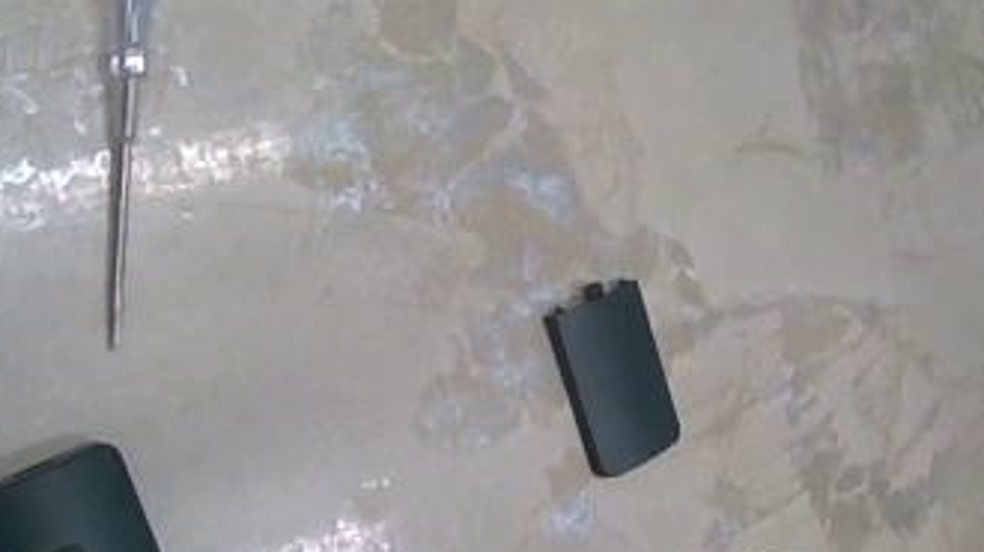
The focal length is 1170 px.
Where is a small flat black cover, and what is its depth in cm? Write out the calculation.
Position in the image: (612, 377)
Opposite edges: (585, 285), (642, 464)
Size in the image = √((642 − 585)² + (464 − 285)²) = 188 px
Actual size ≈ 6.0 cm
Distance from the camera = focal length × actual size / size in the image = 1170 × 6.0 / 188 = 37.3 cm
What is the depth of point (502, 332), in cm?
35.2
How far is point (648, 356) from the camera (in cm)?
37.9
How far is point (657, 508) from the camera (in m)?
0.386
